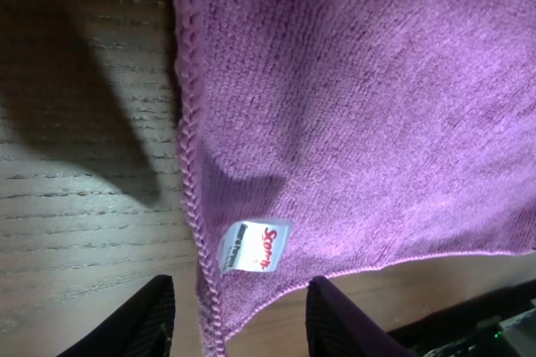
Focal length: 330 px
Please say whether the cloth at (370, 119) lies to the right of the robot's hand.
[A] No
[B] Yes
[B] Yes
To have my jaws aim straight at the cloth at (370, 119), which way in my camera view: up or down?
[A] up
[B] down
[A] up
How far forward along the approach axis does the white tag at (253, 242) sit relative to the gripper's fingertips?
[A] 3.2 centimetres
[B] 2.0 centimetres
[A] 3.2 centimetres
